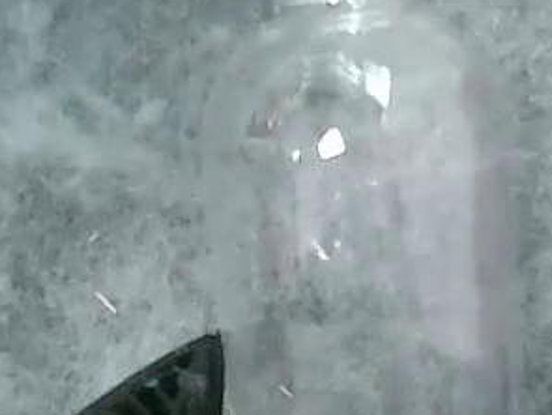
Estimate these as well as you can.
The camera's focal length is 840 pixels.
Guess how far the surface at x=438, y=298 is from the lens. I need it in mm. 139 millimeters
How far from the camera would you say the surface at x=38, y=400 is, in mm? 138 millimeters
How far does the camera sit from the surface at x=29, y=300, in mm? 137 millimeters
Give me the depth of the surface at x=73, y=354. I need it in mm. 138 millimeters
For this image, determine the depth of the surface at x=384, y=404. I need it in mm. 137 millimeters
